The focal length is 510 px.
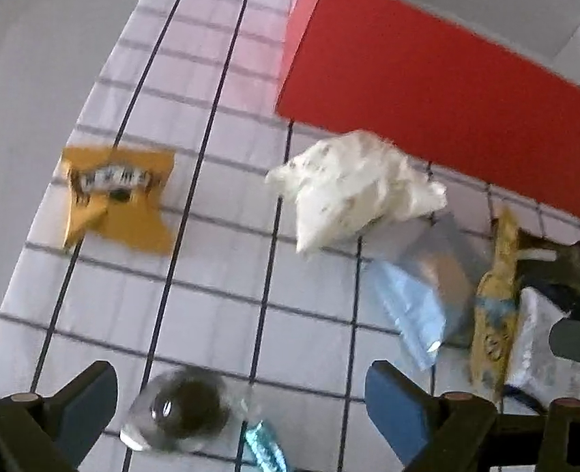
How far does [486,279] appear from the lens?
10.27 inches

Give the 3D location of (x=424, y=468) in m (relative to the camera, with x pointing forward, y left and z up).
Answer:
(0.072, -0.022, -0.036)

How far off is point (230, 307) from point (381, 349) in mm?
81

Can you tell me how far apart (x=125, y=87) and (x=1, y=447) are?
0.847 feet

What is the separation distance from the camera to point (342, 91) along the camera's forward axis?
28.4 cm

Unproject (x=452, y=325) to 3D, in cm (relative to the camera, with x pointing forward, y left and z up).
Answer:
(25.3, -8.5, -4.6)

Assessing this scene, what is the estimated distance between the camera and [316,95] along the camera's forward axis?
0.948ft

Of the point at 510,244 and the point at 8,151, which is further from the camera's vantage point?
the point at 510,244

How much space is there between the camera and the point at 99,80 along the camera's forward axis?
0.29 meters

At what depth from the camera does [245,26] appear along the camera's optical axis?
1.136 feet

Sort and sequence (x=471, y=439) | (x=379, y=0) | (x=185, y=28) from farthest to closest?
1. (x=185, y=28)
2. (x=379, y=0)
3. (x=471, y=439)

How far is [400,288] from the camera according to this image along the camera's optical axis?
258 mm

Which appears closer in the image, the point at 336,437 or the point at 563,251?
the point at 336,437

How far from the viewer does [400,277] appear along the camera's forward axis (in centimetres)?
25.9

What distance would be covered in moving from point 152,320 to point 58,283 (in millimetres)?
49

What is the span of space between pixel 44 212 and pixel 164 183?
2.55 inches

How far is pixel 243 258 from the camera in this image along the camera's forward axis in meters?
0.26

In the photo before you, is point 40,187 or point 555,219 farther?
point 555,219

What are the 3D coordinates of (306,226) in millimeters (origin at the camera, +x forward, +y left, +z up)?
(246, -8, 5)

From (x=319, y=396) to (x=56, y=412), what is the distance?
0.16 m

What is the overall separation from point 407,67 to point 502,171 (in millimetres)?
114

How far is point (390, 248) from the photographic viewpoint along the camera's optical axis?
0.29 meters

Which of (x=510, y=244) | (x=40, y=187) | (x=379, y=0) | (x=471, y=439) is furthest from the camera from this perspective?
(x=510, y=244)
